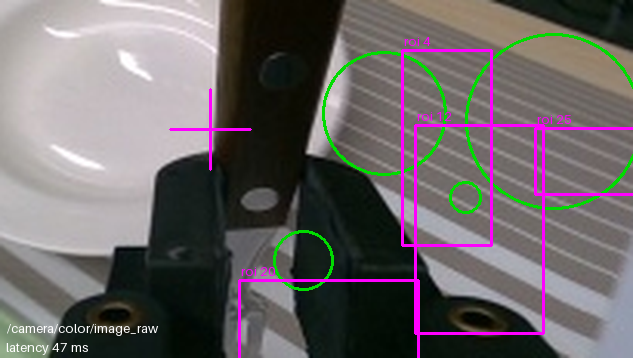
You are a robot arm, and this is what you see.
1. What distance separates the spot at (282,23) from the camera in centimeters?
6.9 centimetres.
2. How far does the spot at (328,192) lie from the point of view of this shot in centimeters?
8.7 centimetres.
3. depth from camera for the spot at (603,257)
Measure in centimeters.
31.9 centimetres.
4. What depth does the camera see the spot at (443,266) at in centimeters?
30.5 centimetres.
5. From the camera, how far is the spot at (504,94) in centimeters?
37.4 centimetres.
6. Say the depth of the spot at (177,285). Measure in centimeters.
6.9 centimetres.
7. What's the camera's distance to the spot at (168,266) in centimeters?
6.8 centimetres.
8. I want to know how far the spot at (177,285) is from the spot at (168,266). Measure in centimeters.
0.2 centimetres.
